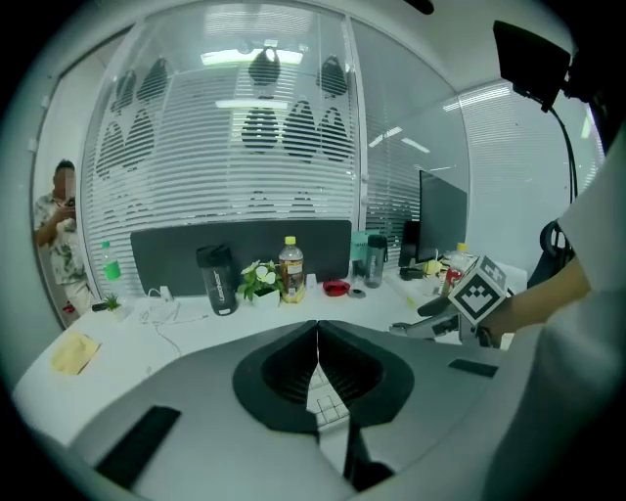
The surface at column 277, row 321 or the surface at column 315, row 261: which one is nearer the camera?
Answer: the surface at column 277, row 321
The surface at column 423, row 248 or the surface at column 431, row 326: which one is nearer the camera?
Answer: the surface at column 431, row 326
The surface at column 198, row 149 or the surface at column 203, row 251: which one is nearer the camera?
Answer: the surface at column 203, row 251
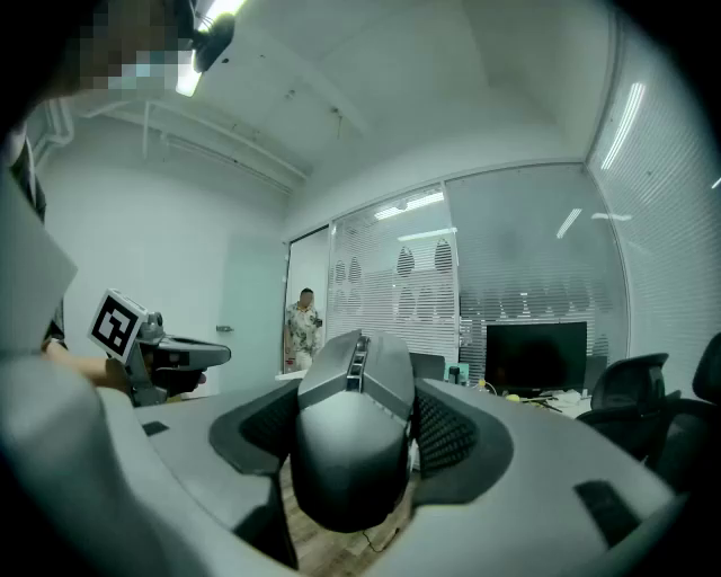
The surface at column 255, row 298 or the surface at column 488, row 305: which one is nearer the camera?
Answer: the surface at column 488, row 305
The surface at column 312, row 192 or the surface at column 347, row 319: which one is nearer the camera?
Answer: the surface at column 347, row 319
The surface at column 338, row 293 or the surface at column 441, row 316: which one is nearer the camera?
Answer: the surface at column 441, row 316
